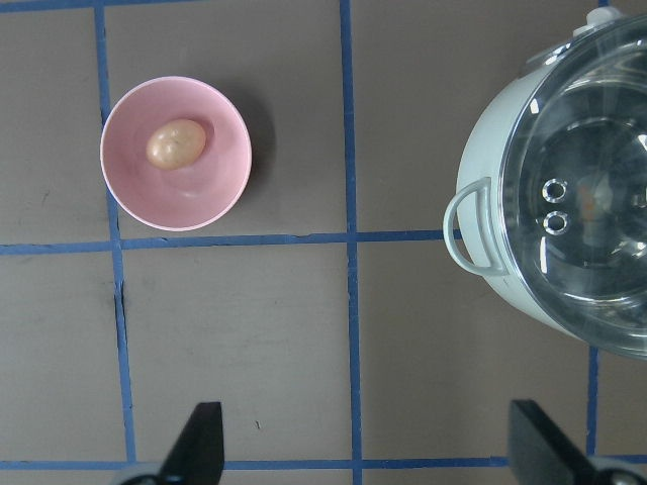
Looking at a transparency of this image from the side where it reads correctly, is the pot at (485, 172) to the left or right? right
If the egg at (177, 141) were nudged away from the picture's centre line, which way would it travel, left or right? left
